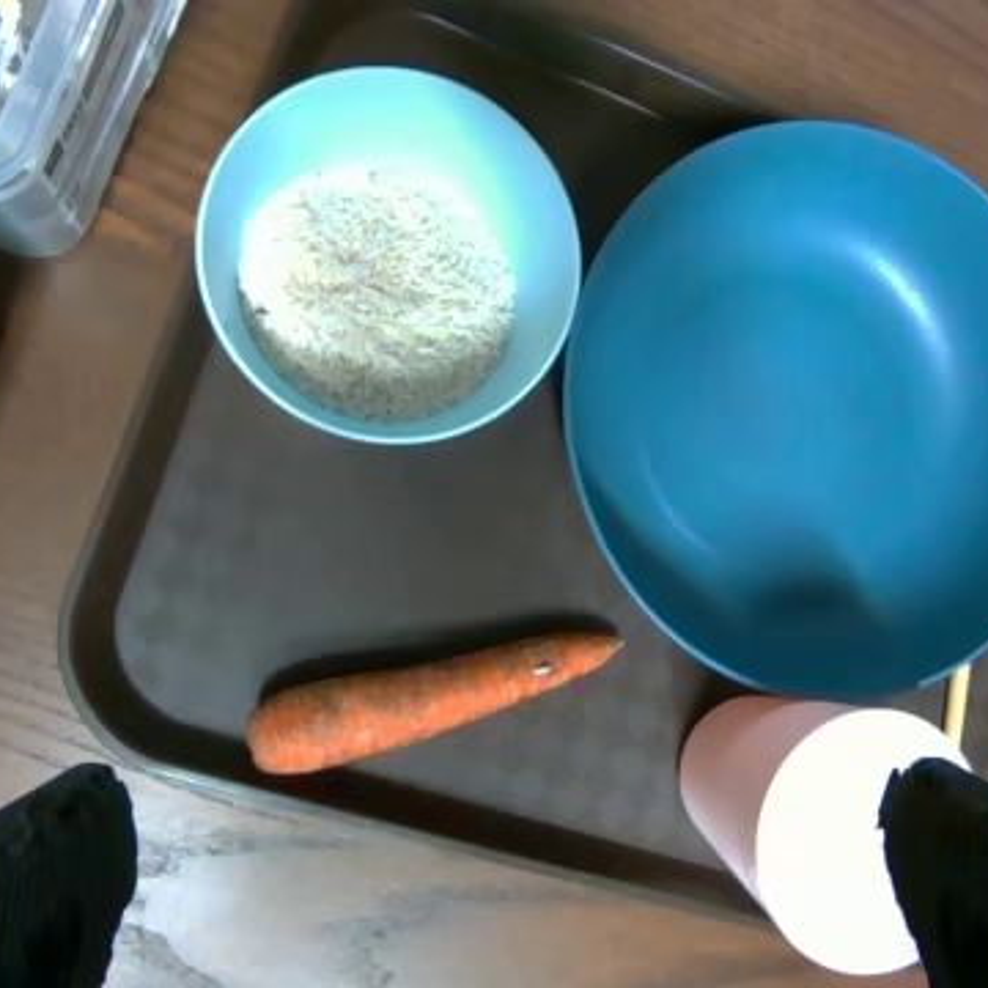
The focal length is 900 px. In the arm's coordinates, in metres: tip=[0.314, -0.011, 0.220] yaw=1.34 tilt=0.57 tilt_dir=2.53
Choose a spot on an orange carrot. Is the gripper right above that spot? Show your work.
Orange carrot: pixel (327, 723)
Spot straight below the gripper: (351, 635)
Gap right in the image ≈ -0.008 m
Gap up in the image ≈ -0.026 m
Image right, in the arm's axes = (cos(yaw), sin(yaw)) = (cos(1.34), sin(1.34)) = (0.229, 0.973)
Image up, in the arm's axes = (-sin(yaw), cos(yaw)) = (-0.973, 0.229)
Move = gap right × image right + gap up × image up = -0.008 × (0.229, 0.973) + (-0.026) × (-0.973, 0.229) = (0.023, -0.014) m
New position = tip + move = (0.314, -0.011) + (0.023, -0.014) = (0.337, -0.025) m
Distance to move = √(0.023² + (-0.014)²) = 0.027 m
Lined up (within 0.02 m)? 0.027 ≥ 0.02, so no
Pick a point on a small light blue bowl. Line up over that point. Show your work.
Small light blue bowl: pixel (382, 119)
Spot straight below the gripper: (351, 635)
Gap right in the image ≈ 0.005 m
Gap up in the image ≈ 0.173 m
Image right, in the arm's axes = (cos(yaw), sin(yaw)) = (cos(1.34), sin(1.34)) = (0.229, 0.973)
Image up, in the arm's axes = (-sin(yaw), cos(yaw)) = (-0.973, 0.229)
Move = gap right × image right + gap up × image up = 0.005 × (0.229, 0.973) + 0.173 × (-0.973, 0.229) = (-0.167, 0.044) m
New position = tip + move = (0.314, -0.011) + (-0.167, 0.044) = (0.147, 0.033) m
Distance to move = √((-0.167)² + 0.044²) = 0.173 m
Lined up already (within 0.02 m)? 0.173 ≥ 0.02, so no
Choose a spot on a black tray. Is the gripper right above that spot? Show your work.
Black tray: pixel (281, 566)
Spot straight below the gripper: (351, 635)
Gap right in the image ≈ -0.024 m
Gap up in the image ≈ 0.024 m
Image right, in the arm's axes = (cos(yaw), sin(yaw)) = (cos(1.34), sin(1.34)) = (0.229, 0.973)
Image up, in the arm's axes = (-sin(yaw), cos(yaw)) = (-0.973, 0.229)
Move = gap right × image right + gap up × image up = -0.024 × (0.229, 0.973) + 0.024 × (-0.973, 0.229) = (-0.029, -0.018) m
New position = tip + move = (0.314, -0.011) + (-0.029, -0.018) = (0.285, -0.029) m
Distance to move = √((-0.029)² + (-0.018)²) = 0.034 m
Lined up (within 0.02 m)? 0.034 ≥ 0.02, so no
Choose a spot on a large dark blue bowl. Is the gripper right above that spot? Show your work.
Large dark blue bowl: pixel (830, 399)
Spot straight below the gripper: (351, 635)
Gap right in the image ≈ 0.187 m
Gap up in the image ≈ 0.092 m
Image right, in the arm's axes = (cos(yaw), sin(yaw)) = (cos(1.34), sin(1.34)) = (0.229, 0.973)
Image up, in the arm's axes = (-sin(yaw), cos(yaw)) = (-0.973, 0.229)
Move = gap right × image right + gap up × image up = 0.187 × (0.229, 0.973) + 0.092 × (-0.973, 0.229) = (-0.047, 0.203) m
New position = tip + move = (0.314, -0.011) + (-0.047, 0.203) = (0.267, 0.192) m
Distance to move = √((-0.047)² + 0.203²) = 0.208 m
Lined up (within 0.02 m)? 0.208 ≥ 0.02, so no
